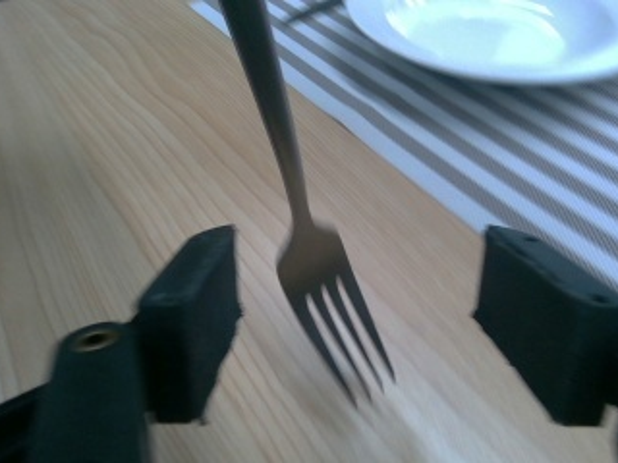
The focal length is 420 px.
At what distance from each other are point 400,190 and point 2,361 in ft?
0.655

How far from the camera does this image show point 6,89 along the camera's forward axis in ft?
1.032

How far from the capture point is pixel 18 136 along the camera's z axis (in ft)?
0.912

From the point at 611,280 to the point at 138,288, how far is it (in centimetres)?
21.5

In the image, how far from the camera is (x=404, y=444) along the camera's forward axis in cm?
15.0

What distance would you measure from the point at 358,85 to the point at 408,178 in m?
0.095

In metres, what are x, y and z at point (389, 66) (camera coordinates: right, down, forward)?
(0.058, -0.119, 0.301)

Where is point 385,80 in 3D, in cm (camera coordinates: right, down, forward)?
(5.3, -10.6, 29.1)

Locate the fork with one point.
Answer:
(300, 222)

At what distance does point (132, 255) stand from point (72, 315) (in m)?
0.037

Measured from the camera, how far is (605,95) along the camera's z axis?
0.265m

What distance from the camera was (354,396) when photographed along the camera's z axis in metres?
0.161

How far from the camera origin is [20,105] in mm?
300

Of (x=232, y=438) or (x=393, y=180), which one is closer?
(x=232, y=438)

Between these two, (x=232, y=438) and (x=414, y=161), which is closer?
(x=232, y=438)

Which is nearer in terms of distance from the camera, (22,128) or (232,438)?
(232,438)

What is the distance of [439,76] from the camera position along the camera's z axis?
289 mm

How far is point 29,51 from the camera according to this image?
0.349 metres
